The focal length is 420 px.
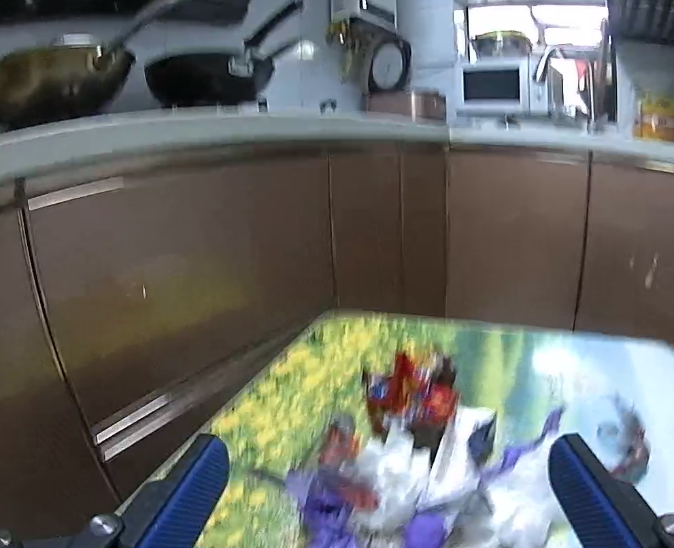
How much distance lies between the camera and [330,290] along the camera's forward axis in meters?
0.871

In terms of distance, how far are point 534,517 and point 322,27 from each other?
175.9cm

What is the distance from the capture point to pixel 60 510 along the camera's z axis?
408 mm

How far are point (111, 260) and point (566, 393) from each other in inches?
23.20

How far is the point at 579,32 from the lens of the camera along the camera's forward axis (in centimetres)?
140.4

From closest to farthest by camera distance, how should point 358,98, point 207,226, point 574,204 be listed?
point 207,226, point 574,204, point 358,98

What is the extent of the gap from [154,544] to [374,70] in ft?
6.037

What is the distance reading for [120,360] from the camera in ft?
1.642

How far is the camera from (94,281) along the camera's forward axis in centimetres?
46.2

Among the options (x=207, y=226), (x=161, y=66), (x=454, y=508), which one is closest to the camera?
(x=454, y=508)

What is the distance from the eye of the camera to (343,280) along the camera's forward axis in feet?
2.958

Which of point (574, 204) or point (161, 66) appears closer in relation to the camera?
point (161, 66)

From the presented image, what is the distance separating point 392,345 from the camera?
599 millimetres

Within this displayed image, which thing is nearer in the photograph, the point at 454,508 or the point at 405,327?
the point at 454,508

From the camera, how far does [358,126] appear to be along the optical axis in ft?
2.798

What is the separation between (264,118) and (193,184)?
0.167m

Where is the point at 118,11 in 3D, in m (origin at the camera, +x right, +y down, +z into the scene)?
(-0.588, -0.691, 0.817)

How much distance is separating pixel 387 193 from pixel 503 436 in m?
0.722

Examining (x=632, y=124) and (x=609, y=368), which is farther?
(x=632, y=124)

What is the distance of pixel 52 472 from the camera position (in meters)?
0.406

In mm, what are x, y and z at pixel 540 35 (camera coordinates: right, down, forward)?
(865, -1117, 1504)

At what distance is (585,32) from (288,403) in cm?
191.8

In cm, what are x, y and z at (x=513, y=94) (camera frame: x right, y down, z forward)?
(71.1, -77.7, 152.8)
